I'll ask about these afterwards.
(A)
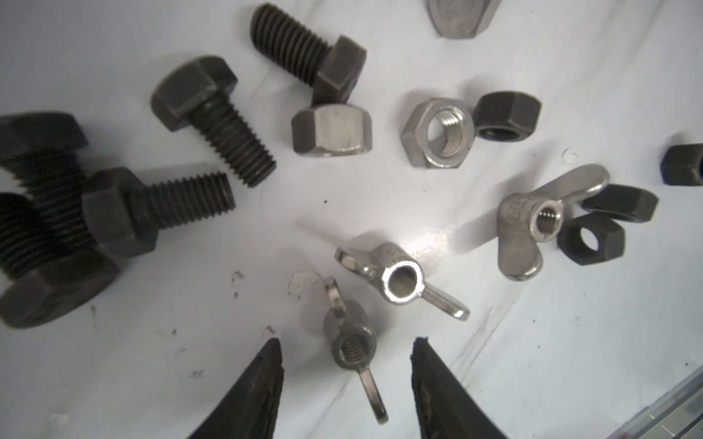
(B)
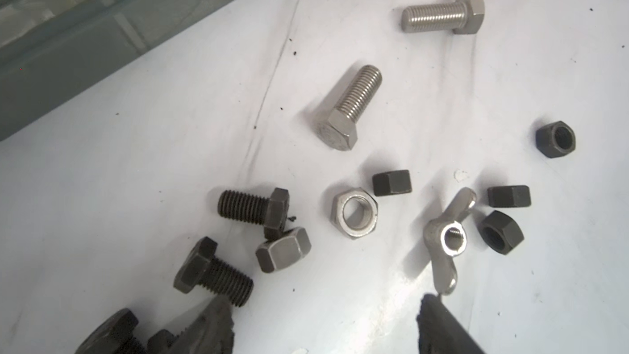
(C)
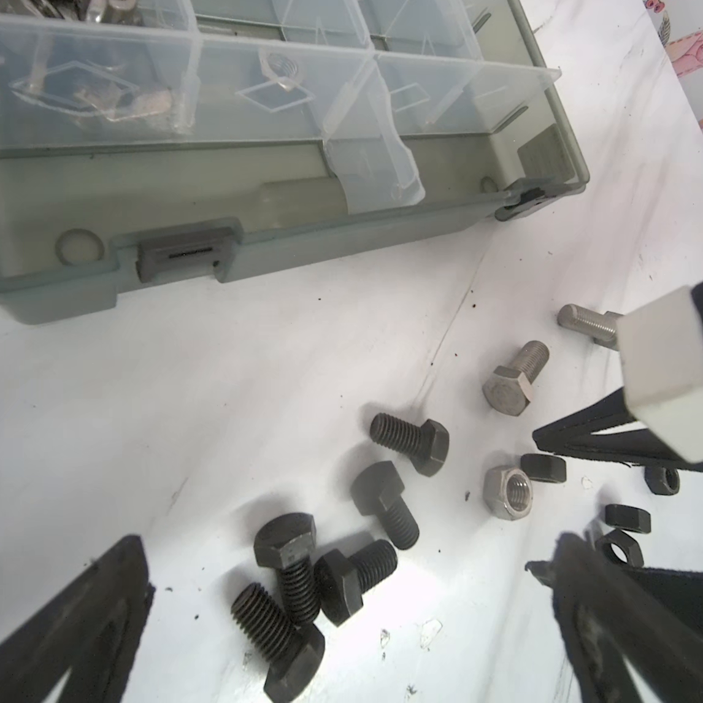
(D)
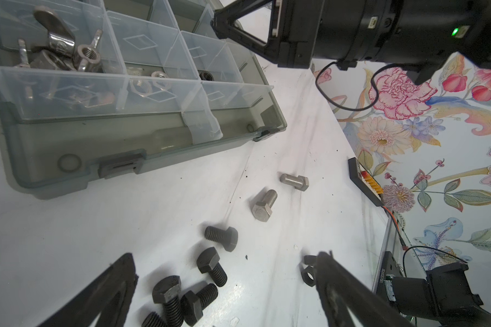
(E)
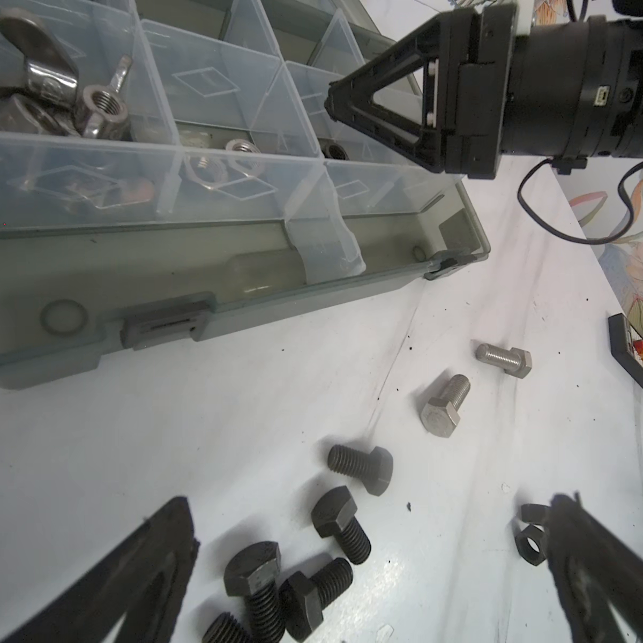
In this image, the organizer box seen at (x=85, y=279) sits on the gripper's left.
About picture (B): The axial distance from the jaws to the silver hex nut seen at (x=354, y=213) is 7.7 cm.
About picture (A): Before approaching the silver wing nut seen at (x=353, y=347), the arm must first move 0.3 cm to the right and 0.3 cm up.
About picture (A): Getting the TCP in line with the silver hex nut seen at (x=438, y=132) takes 3.9 cm to the right and 7.0 cm up.
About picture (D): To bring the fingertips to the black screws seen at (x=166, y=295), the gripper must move 4.6 cm to the left, 6.7 cm down and 2.4 cm forward.
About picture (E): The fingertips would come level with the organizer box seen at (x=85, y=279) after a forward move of 9.2 cm.
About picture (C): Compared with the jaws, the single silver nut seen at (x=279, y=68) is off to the left.
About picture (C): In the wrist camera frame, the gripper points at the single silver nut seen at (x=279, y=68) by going up.
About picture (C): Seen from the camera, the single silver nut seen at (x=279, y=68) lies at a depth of 16.1 cm.
